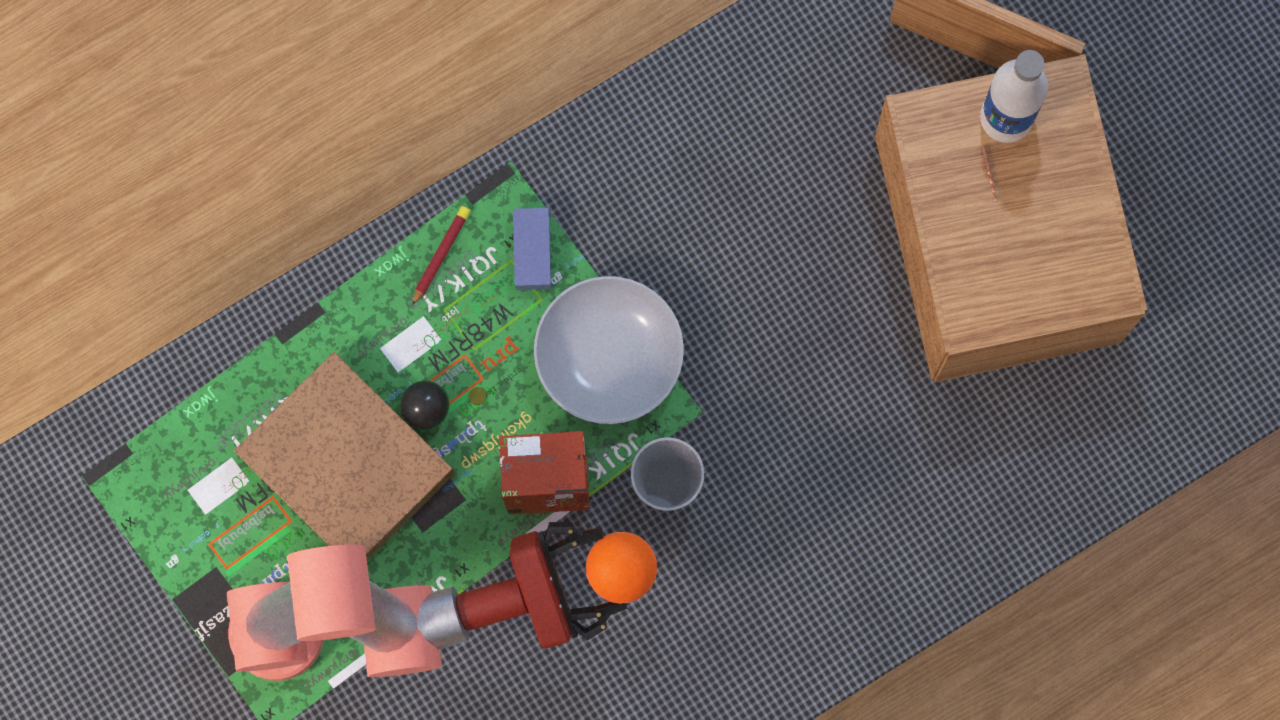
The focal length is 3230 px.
camera range to the cup at 667,474 = 3.75 metres
sensor-to-bowl at 608,350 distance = 3.77 metres
sensor-to-block at 532,248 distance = 3.77 metres
farther target (the box at 544,472, the spot at pixel 296,70) = The spot at pixel 296,70
depth order the spot at pixel 497,131 vs the spot at pixel 1157,433 - farther = The spot at pixel 497,131
